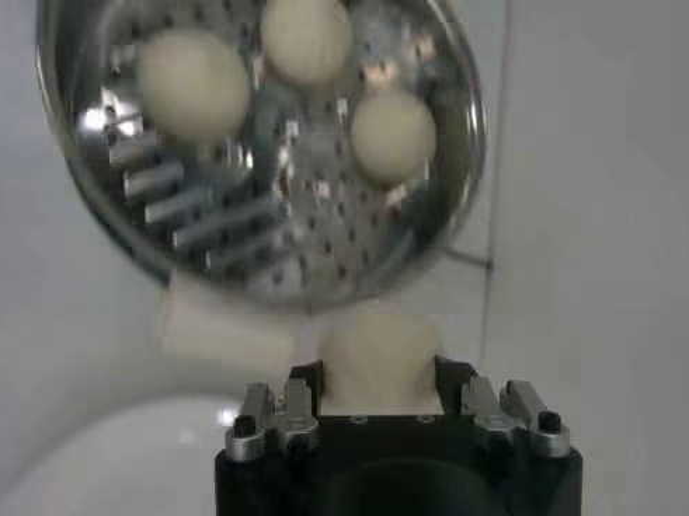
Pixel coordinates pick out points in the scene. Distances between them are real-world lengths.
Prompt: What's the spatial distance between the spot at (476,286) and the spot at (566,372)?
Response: 16.5 cm.

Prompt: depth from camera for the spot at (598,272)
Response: 46.1 cm.

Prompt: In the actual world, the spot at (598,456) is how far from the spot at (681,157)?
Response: 29.0 cm.

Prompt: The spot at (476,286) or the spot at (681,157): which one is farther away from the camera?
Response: The spot at (476,286).

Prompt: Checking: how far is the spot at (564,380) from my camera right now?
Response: 45.5 cm.

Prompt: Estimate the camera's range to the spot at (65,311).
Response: 42.3 cm.

